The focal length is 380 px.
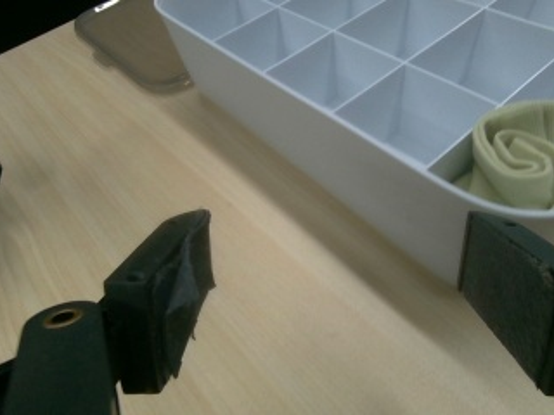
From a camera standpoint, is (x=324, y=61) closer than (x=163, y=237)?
No

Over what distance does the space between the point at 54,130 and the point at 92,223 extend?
134 millimetres

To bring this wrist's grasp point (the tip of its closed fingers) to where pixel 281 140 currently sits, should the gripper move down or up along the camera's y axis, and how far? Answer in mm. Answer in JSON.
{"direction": "up", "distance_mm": 50}

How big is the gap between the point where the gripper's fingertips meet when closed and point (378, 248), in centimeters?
11.1

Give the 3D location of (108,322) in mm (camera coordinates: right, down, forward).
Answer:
(-30, 20, 69)

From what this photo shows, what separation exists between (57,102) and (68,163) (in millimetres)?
98

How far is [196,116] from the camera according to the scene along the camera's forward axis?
322 mm

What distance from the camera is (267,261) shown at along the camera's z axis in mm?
224

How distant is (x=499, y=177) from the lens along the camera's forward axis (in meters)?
0.16

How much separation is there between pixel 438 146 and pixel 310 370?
16.5 centimetres

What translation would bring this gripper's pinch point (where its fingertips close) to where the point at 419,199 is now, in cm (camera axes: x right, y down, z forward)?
(4.5, -1.0, 4.6)

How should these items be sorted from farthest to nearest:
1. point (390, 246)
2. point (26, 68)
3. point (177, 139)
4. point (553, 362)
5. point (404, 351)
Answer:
point (26, 68)
point (177, 139)
point (390, 246)
point (404, 351)
point (553, 362)

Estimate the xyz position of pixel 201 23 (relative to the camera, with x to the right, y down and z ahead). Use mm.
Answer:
(-61, -151, 312)

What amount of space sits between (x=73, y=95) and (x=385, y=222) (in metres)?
0.34

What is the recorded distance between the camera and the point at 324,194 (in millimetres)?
244

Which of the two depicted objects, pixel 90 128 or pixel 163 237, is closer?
pixel 163 237

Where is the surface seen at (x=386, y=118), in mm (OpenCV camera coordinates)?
(70, -57, 235)

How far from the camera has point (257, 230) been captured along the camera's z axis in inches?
9.41

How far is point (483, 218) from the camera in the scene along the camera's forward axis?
0.09 metres

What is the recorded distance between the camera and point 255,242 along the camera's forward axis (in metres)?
0.23

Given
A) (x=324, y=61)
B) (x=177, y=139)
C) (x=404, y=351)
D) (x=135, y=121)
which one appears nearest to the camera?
(x=404, y=351)

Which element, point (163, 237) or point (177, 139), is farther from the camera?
point (177, 139)

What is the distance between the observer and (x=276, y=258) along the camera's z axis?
0.22 metres

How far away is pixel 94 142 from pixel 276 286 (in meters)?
0.22

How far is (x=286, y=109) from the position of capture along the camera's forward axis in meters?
0.21

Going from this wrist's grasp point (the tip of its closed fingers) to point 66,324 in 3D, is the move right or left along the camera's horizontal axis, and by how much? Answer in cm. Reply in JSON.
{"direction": "left", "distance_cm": 5.1}

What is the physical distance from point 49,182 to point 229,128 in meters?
0.15
